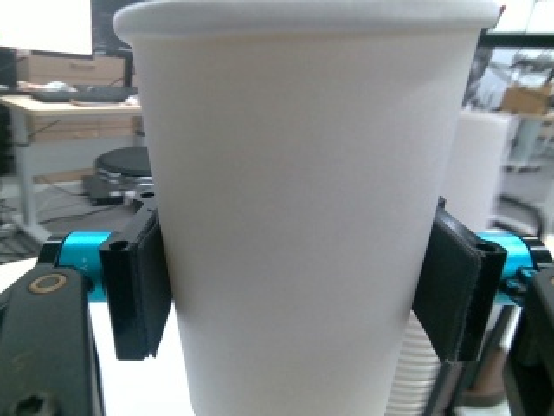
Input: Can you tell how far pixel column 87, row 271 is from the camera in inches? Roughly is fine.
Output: 3
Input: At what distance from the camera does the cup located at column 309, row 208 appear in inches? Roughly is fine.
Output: 3
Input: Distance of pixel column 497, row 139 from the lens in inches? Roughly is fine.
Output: 6
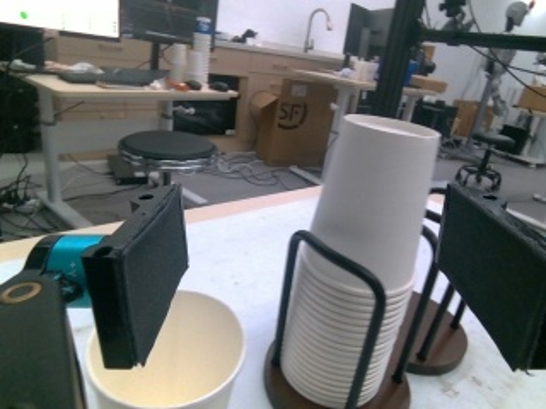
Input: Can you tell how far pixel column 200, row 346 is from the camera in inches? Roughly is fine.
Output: 9
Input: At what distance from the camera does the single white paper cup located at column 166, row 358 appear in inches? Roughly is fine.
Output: 9
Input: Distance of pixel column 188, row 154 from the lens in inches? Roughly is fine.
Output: 46
